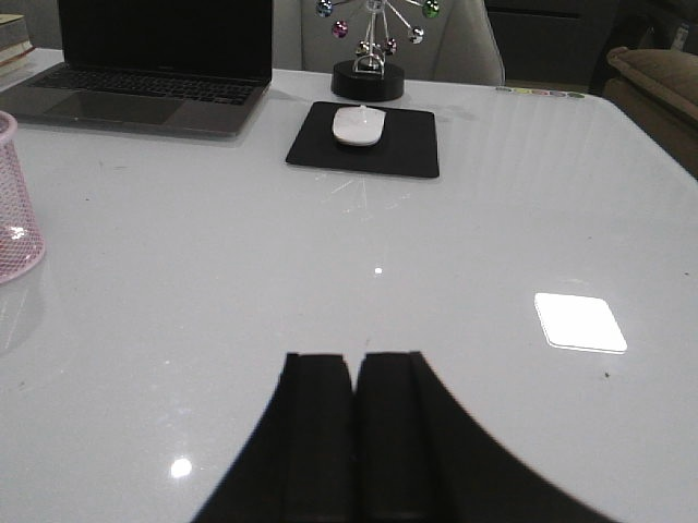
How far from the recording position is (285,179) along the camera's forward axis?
537mm

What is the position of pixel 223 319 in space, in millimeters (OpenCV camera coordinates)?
(-81, 47, 358)

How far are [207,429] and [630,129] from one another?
0.684 metres

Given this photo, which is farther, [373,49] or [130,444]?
[373,49]

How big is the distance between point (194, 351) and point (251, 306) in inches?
2.07

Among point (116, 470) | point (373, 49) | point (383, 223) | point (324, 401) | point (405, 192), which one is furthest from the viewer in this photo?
point (373, 49)

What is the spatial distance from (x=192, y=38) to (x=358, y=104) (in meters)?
0.250

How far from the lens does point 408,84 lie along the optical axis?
831mm

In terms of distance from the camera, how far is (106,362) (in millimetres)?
320

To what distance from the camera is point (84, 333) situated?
13.33 inches

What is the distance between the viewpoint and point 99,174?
517mm

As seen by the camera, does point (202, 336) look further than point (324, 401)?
Yes

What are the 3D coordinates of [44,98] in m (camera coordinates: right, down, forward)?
(-0.361, -0.181, 0.650)

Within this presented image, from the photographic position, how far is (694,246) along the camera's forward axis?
47.8cm

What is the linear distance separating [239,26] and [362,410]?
0.746 meters

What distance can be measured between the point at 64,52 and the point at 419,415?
859 mm

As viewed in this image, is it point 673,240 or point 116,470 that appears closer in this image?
point 116,470

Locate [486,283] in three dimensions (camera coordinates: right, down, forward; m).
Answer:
(0.108, 0.027, 0.412)

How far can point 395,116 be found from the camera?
70.4 cm

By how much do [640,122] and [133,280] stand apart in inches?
54.67

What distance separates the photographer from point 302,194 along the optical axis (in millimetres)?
511

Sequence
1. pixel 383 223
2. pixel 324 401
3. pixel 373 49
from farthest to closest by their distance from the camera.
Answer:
pixel 373 49 > pixel 383 223 > pixel 324 401

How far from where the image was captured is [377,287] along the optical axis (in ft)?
1.308
